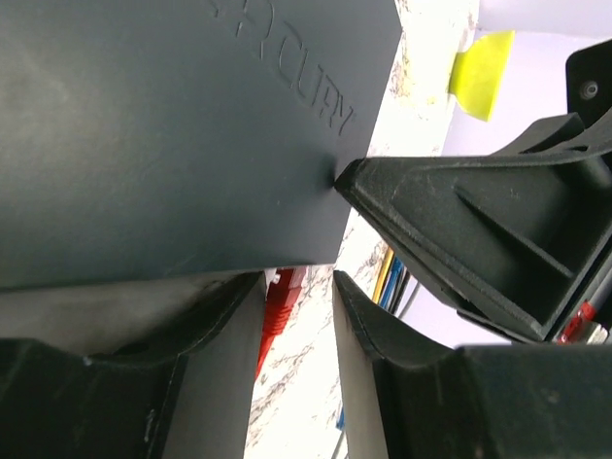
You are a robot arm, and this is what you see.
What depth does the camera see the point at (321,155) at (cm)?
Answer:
11.5
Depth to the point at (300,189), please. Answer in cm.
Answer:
10.9
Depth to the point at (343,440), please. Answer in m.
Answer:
0.480
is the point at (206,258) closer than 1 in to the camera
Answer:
no
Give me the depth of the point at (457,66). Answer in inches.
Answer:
19.1
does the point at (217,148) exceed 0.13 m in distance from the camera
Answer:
no
